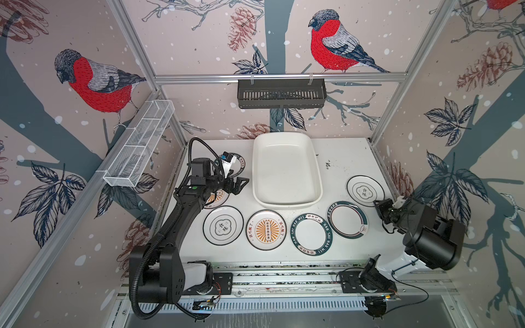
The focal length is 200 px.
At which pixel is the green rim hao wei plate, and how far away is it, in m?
(311, 234), 0.864 m
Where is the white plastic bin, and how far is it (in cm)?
(286, 175), 105.8 cm
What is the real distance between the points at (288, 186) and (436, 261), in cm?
63.4
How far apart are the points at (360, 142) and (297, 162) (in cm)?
43.3
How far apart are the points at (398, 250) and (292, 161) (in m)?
0.653
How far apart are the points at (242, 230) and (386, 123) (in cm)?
98.4
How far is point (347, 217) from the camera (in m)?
0.912
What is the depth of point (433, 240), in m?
0.467
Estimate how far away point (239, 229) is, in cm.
87.0
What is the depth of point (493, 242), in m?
0.590
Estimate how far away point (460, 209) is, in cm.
68.9
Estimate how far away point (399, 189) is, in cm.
103.7
